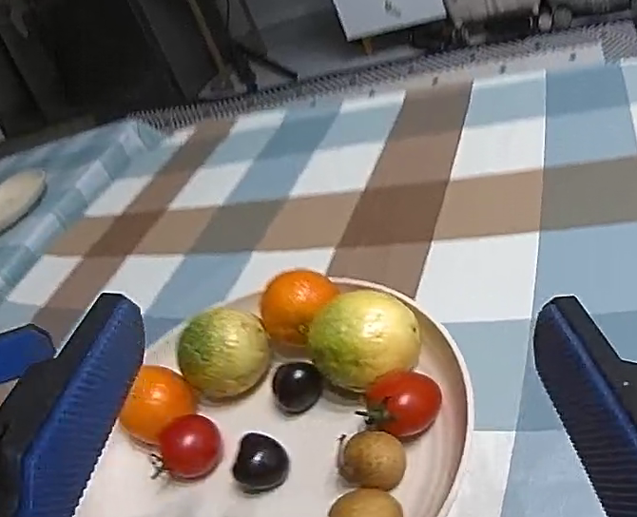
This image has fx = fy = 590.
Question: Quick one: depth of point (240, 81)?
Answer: approx. 2750 mm

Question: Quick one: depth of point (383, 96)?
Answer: approx. 582 mm

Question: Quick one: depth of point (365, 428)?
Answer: approx. 291 mm

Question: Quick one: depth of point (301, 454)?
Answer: approx. 292 mm

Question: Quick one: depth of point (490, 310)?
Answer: approx. 322 mm

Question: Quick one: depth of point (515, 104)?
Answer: approx. 478 mm

